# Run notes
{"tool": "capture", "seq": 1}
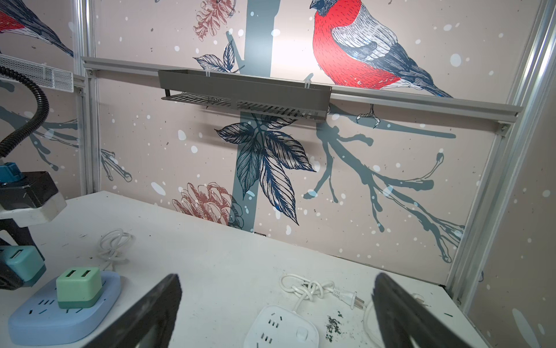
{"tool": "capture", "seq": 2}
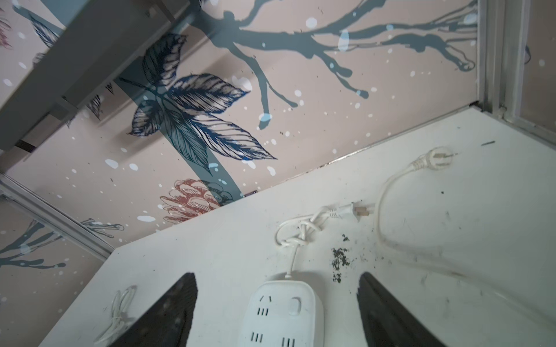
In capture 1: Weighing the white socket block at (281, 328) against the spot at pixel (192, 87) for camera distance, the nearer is the white socket block at (281, 328).
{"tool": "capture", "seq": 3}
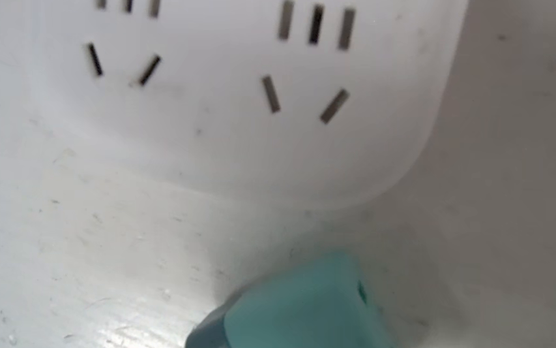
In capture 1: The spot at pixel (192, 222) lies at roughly 0.605 metres from the camera.
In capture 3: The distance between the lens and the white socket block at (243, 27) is 0.099 metres.
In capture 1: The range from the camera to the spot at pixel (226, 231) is 0.586 metres.
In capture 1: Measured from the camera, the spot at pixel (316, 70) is 0.534 metres away.
